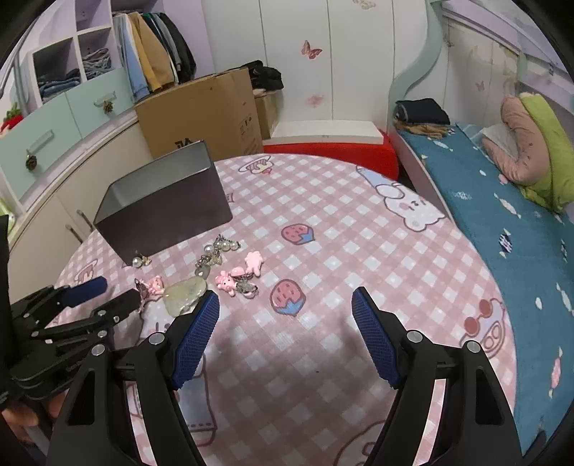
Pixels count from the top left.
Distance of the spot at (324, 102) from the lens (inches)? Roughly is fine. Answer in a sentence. From the lens, the spot at (324, 102) is about 49in away.
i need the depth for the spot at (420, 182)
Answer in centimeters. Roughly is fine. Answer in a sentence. The depth of the spot at (420, 182) is 86cm.
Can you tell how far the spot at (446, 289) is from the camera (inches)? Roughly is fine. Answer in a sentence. From the lens, the spot at (446, 289) is about 6in away.
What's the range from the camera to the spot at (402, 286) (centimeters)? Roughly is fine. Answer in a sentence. Looking through the camera, the spot at (402, 286) is about 16cm away.
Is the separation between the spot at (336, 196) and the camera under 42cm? Yes
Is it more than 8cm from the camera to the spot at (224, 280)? Yes
